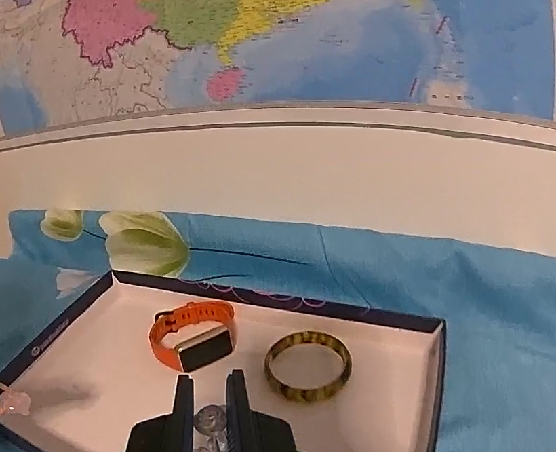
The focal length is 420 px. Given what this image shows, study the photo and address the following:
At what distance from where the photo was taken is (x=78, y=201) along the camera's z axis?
0.49 m

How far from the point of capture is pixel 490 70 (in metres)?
0.27

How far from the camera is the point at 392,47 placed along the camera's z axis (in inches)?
11.46

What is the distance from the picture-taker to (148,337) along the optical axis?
0.971ft

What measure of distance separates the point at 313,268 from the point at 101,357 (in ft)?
0.65

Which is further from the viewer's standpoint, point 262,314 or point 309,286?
point 309,286

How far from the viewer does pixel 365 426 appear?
0.23m

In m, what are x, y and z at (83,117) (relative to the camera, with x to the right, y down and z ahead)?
(-0.214, -0.130, 0.425)

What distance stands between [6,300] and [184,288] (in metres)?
0.23

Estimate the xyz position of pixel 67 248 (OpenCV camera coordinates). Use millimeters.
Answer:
(-272, 25, 491)

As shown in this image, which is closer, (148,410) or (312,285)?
(148,410)

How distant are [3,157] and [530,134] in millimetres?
638

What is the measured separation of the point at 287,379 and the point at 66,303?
0.813ft

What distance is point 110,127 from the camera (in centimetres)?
42.0

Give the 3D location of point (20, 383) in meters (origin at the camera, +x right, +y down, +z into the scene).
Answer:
(-0.198, 0.120, 0.261)

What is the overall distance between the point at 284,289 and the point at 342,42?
224mm

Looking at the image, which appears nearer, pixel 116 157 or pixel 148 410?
pixel 148 410

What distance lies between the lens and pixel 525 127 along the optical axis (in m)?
0.28

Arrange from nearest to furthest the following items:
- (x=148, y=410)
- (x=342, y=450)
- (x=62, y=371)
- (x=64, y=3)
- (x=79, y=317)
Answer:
(x=342, y=450)
(x=148, y=410)
(x=62, y=371)
(x=79, y=317)
(x=64, y=3)

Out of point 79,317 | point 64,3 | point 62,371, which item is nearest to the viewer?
point 62,371

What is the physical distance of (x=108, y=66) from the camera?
0.38 m

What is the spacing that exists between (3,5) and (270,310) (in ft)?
1.58

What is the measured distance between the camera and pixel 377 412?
0.24m
